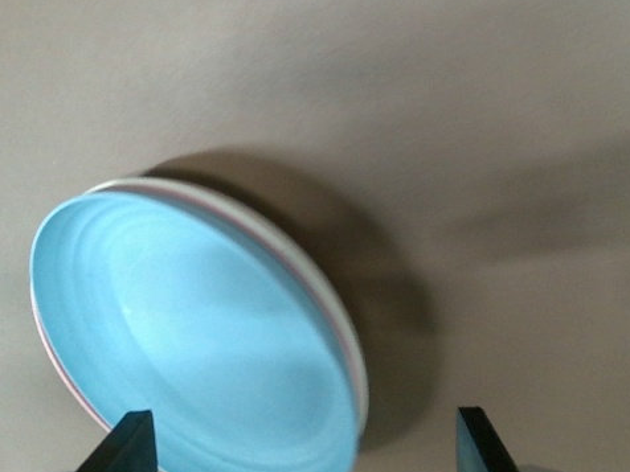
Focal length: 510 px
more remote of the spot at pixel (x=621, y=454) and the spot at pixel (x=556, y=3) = the spot at pixel (x=621, y=454)
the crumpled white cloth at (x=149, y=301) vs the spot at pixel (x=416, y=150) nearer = can't see any crumpled white cloth
